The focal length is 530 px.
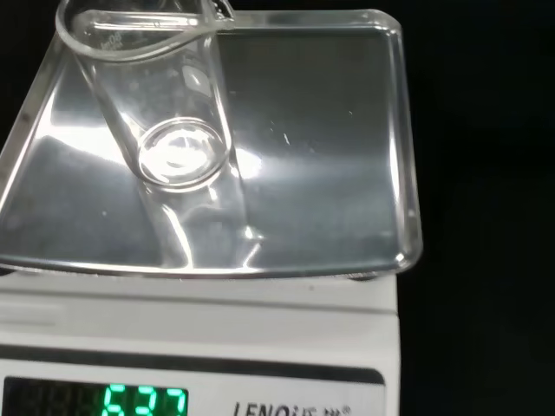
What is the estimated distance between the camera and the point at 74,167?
0.246 meters

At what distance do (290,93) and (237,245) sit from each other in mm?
90

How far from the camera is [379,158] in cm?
24.0

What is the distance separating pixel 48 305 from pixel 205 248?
71 millimetres

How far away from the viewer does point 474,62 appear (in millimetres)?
297

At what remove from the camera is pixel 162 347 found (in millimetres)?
214

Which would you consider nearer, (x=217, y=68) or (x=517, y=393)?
(x=517, y=393)

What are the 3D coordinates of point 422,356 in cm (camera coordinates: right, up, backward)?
(5.9, -6.1, -21.9)

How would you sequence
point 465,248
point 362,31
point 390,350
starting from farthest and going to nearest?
point 362,31 > point 465,248 > point 390,350

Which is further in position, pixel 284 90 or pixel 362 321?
pixel 284 90

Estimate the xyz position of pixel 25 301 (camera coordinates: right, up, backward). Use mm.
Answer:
(-107, -39, -224)

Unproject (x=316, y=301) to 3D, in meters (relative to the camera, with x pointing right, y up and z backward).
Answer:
(0.015, -0.039, -0.220)

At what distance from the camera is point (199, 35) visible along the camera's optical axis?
11.16 inches

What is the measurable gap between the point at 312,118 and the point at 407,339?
4.35 inches

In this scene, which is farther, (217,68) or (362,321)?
(217,68)

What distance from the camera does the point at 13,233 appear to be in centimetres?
22.7

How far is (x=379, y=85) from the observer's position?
0.264m

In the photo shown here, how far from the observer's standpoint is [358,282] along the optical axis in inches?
8.70

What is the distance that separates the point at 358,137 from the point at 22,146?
0.159m

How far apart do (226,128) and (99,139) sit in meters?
0.061

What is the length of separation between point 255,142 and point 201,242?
58mm

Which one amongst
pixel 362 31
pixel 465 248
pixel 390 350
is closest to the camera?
pixel 390 350

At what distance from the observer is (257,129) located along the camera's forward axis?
254 mm
